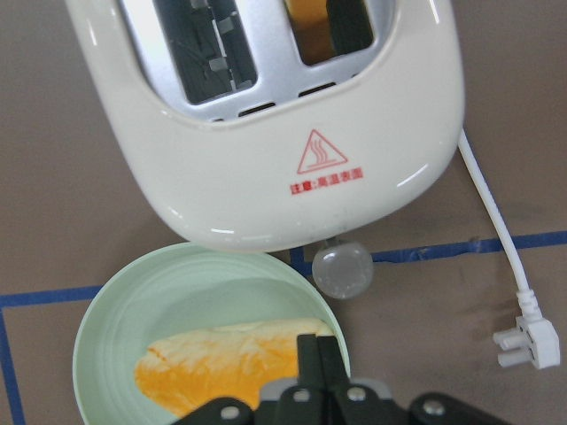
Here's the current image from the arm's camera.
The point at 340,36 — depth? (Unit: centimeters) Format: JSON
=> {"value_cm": 15.1}
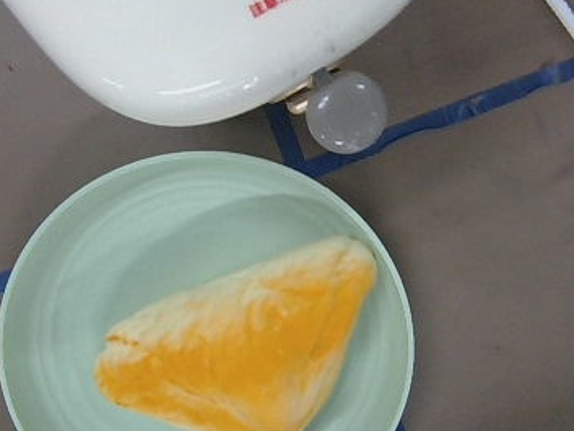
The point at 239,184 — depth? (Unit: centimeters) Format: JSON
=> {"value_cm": 36.0}
